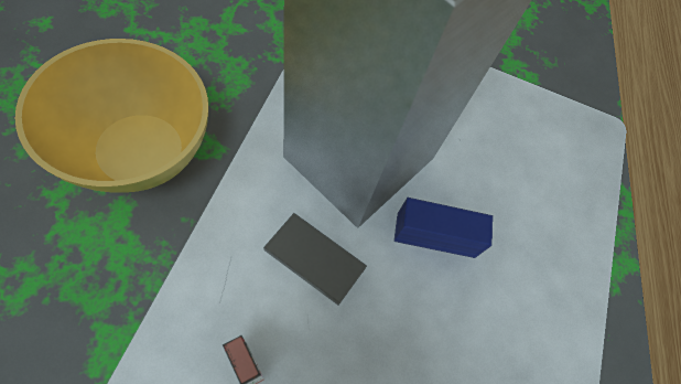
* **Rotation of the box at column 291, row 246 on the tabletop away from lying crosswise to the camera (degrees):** 36 degrees
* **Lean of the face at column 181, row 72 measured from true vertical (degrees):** 15 degrees
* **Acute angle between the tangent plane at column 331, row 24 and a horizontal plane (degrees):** 90 degrees
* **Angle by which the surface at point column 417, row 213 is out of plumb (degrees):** 90 degrees
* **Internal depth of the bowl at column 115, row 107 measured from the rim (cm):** 4 cm
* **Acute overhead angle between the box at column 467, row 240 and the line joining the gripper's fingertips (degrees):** 7 degrees
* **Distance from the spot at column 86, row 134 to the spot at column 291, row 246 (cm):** 15 cm
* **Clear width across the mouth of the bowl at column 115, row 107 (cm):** 9 cm
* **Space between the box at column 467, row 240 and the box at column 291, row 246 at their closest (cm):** 3 cm
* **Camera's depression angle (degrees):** 62 degrees
